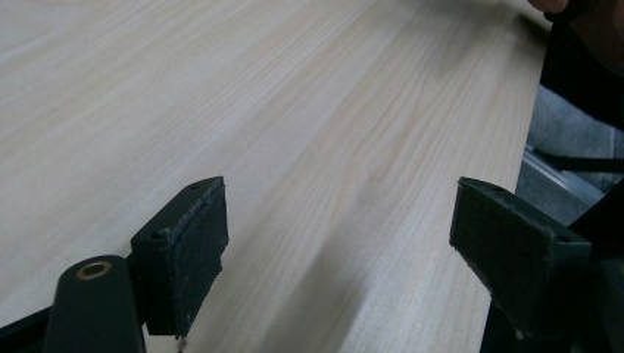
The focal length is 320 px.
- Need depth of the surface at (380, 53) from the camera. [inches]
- 8.0 inches
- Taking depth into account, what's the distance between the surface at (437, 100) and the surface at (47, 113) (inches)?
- 7.8 inches
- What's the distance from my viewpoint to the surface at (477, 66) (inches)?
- 8.8 inches
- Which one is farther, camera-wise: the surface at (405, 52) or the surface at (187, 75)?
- The surface at (405, 52)
